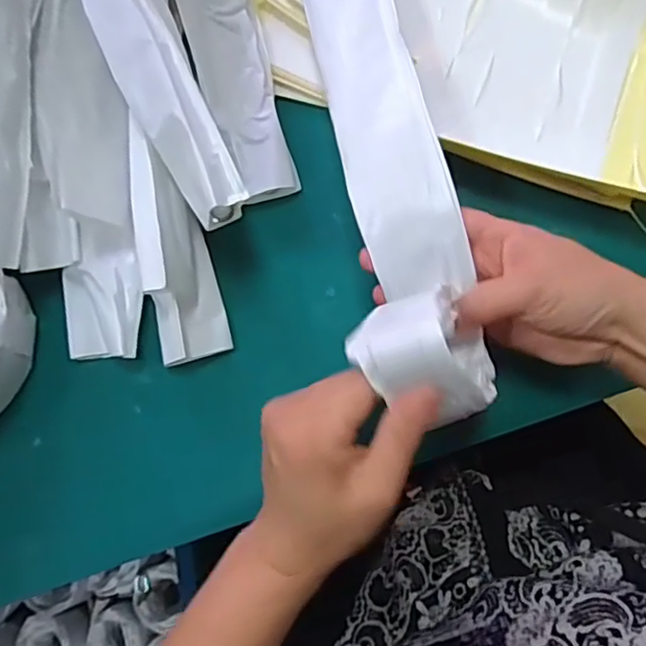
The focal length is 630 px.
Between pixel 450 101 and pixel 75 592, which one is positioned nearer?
pixel 450 101

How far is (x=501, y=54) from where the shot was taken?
1.323ft

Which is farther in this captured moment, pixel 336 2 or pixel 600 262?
pixel 336 2

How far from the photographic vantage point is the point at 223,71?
41.4 cm

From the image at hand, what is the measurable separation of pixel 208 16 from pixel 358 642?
429mm

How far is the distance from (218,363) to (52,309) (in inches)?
4.21

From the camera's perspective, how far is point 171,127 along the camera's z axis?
344mm

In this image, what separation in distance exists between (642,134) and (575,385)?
0.173 m

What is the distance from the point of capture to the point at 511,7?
1.332ft

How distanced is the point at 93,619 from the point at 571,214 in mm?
929

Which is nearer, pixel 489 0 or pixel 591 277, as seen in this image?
pixel 591 277

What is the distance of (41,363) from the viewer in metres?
0.413

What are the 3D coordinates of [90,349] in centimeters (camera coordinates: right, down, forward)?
(-13.8, 1.5, 40.4)

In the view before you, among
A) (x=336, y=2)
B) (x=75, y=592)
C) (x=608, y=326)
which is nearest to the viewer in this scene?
(x=608, y=326)

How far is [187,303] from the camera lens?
1.260ft

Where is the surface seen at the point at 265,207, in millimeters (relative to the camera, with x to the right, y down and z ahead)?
(-35, -75, 408)

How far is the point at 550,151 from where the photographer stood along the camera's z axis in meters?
0.383

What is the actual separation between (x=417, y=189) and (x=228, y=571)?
0.714ft

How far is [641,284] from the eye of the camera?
31.1 centimetres

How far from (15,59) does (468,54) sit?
0.273 metres

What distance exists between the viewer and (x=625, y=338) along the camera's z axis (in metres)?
0.307

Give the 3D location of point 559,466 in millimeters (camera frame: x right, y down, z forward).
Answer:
(221, 133, 566)

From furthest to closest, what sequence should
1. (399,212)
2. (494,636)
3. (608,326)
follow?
(399,212) → (608,326) → (494,636)
